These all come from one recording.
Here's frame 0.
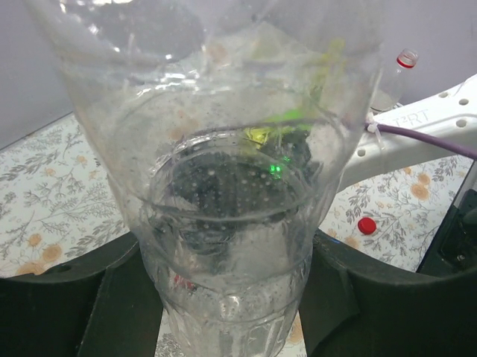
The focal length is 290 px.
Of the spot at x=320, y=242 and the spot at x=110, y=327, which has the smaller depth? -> The spot at x=110, y=327.
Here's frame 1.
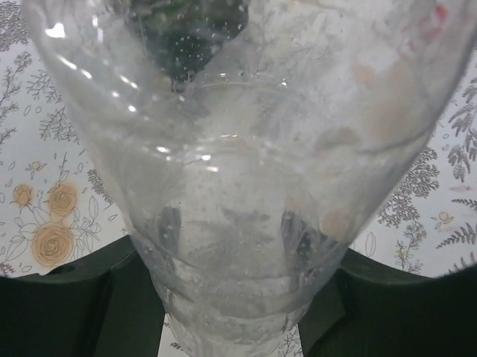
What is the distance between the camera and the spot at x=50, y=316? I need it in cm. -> 5.1 centimetres.
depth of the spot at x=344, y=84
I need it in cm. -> 27.4 centimetres.
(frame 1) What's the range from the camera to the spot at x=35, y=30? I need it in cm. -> 28.8 centimetres.
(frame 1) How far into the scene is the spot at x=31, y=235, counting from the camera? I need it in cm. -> 26.3 centimetres.
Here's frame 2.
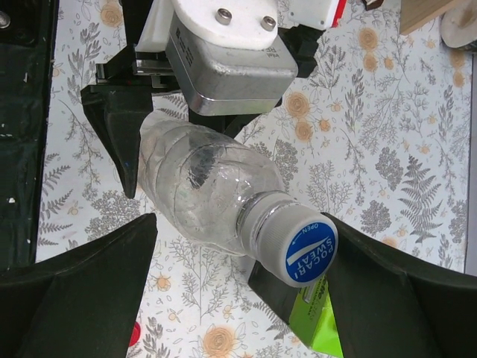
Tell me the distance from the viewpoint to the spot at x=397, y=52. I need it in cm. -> 51.0 centimetres.
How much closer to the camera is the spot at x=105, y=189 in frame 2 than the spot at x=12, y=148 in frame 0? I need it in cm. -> 18.3 centimetres.
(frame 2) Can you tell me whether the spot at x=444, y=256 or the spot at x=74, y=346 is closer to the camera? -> The spot at x=74, y=346.
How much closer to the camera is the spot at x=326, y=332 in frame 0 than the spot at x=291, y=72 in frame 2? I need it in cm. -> 2.3 centimetres.
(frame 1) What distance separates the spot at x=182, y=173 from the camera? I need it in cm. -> 25.0 centimetres.
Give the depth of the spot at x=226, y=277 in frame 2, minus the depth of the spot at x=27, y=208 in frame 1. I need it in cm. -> 14.9 centimetres.
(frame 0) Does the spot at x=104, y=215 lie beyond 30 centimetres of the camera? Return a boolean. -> True
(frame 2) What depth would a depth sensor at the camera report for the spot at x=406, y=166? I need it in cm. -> 51.1 centimetres.
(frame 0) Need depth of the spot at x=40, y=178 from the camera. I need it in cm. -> 53.0 centimetres.
